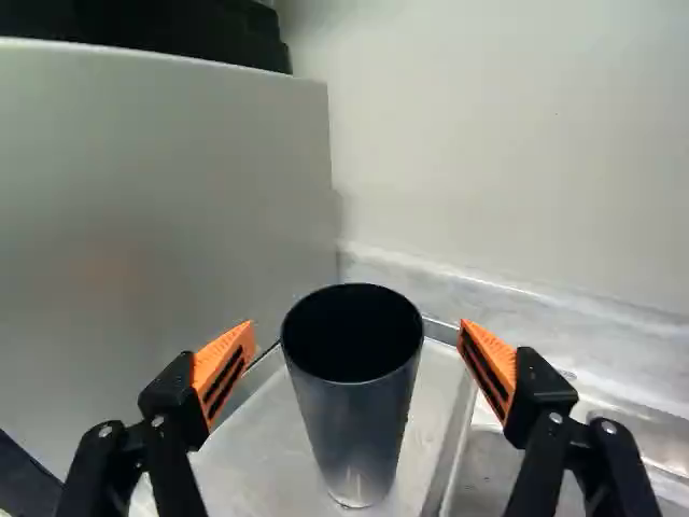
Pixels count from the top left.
what is distance of the light metal tray at column 257, row 463 to the camera
The light metal tray at column 257, row 463 sits about 24.0 cm away.

Please give distance of the point at column 296, row 472 from the light metal tray at column 257, row 463.
That's roughly 3.8 cm.

From this vantage point, how far off is the point at column 107, row 74?
Roughly 14.2 cm.

Please compare the point at column 545, row 347 and the dark metal cup at column 359, row 430 and say which is nearer to the camera.
The dark metal cup at column 359, row 430 is closest.

